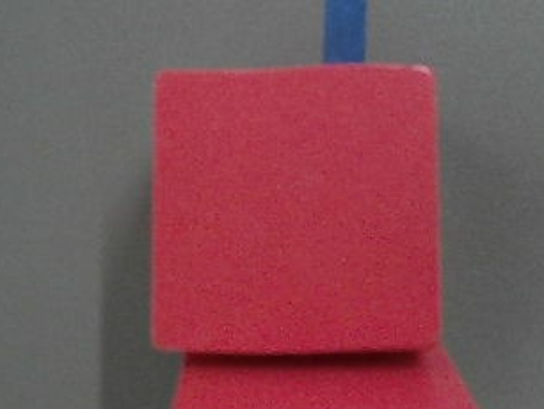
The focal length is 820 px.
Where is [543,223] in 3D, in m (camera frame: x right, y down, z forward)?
(0.063, 0.004, 0.193)

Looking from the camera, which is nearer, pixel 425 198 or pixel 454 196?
pixel 425 198

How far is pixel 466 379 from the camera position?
19.5cm

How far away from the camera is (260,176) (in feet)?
0.469

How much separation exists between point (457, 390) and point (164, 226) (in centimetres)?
5.7

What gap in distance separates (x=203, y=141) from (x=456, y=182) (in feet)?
0.245

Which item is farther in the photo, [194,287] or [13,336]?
[13,336]

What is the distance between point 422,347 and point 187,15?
0.321 ft

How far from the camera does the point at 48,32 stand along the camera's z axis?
196 mm

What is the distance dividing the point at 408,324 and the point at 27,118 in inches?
4.19

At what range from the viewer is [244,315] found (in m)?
0.144

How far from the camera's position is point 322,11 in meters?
0.193

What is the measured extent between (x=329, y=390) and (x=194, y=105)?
54 mm

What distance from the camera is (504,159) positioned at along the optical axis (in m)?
0.193

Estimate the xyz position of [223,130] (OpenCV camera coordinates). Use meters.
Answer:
(-0.009, -0.013, 0.143)

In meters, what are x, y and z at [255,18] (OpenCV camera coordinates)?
(-0.004, -0.045, 0.194)

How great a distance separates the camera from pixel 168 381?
19.7 cm

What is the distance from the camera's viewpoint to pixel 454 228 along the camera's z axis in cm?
19.4

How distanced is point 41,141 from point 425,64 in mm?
94

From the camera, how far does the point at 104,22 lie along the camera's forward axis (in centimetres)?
19.5

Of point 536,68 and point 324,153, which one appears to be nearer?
point 324,153
